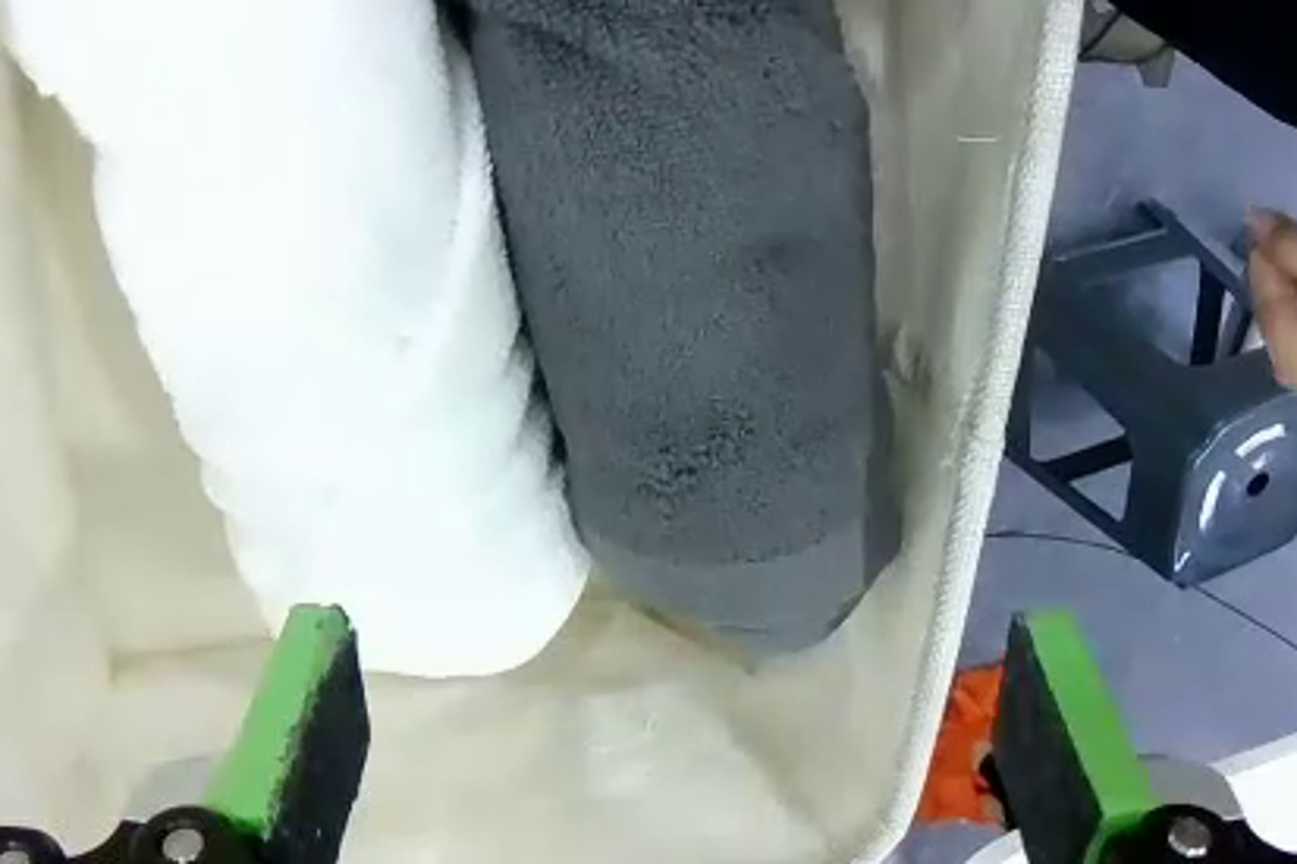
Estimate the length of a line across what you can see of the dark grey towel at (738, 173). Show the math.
True size: about 7.0 cm
Endpoints: (504, 214), (869, 151)
Size in pixels = sqrt((869 - 504)^2 + (214 - 151)^2) = 370 px
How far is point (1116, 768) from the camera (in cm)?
10.3
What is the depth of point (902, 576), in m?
0.262
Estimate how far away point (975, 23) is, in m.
0.213
